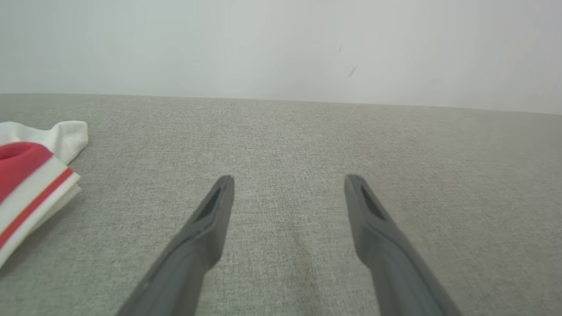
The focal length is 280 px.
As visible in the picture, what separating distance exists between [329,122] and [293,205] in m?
0.144

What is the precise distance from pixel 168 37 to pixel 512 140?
483 mm

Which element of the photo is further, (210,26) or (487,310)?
(210,26)

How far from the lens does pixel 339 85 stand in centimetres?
51.9

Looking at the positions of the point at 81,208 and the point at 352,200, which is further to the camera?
the point at 81,208

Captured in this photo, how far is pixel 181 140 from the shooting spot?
0.739 feet

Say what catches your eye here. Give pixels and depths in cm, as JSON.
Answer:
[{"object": "pale wall", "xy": [286, 21], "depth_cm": 44.6}]

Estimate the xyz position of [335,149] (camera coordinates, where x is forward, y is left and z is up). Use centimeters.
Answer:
(23.6, -4.7, 0.7)

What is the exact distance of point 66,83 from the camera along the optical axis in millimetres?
427

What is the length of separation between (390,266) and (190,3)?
453 millimetres

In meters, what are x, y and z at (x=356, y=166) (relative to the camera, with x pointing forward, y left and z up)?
(0.217, -0.061, -0.006)

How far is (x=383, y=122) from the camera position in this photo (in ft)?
1.017

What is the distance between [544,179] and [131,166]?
13.77 inches

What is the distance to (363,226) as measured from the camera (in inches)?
3.17

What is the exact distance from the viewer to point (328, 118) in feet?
0.989

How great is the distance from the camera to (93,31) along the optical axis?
0.401 metres

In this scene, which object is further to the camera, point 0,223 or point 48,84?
point 48,84

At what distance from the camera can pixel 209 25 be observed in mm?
427
